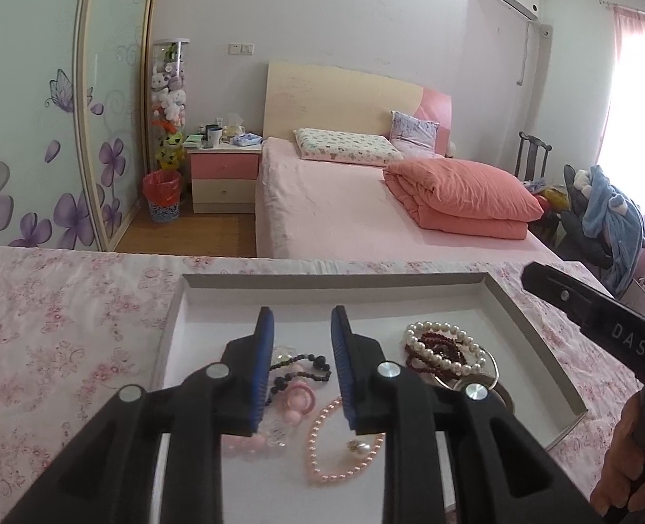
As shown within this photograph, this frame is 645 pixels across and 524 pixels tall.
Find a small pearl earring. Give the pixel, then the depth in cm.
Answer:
(362,448), 16.2 cm

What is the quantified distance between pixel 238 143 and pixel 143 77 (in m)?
0.875

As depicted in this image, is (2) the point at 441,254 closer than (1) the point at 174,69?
Yes

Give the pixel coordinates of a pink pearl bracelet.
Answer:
[312, 443]

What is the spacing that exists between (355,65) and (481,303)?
204.7cm

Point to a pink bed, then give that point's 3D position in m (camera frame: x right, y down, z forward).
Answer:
(351, 210), at (0.120, -0.207, 1.162)

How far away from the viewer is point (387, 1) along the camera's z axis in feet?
4.774

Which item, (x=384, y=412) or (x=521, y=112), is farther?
(x=521, y=112)

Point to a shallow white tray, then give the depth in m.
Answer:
[332,280], 0.260 m

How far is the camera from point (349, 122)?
191.5 centimetres

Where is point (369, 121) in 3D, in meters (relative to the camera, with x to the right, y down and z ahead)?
(0.360, -1.019, 1.937)

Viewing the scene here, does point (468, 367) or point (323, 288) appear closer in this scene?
point (468, 367)

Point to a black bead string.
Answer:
(304, 362)

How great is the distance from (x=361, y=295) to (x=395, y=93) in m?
2.095

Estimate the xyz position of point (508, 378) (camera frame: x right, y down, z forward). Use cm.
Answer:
(17.7, 11.1, 21.9)

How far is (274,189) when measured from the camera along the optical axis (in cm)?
124.3

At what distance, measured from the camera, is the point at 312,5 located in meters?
1.416

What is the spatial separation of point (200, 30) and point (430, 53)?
1.733 meters

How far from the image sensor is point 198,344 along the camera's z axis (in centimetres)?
20.8

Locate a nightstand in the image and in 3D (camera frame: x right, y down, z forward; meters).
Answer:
[223, 177], at (-0.613, -0.526, 1.692)

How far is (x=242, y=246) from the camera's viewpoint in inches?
62.46

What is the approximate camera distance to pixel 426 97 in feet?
6.273

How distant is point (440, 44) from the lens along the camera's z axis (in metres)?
1.707
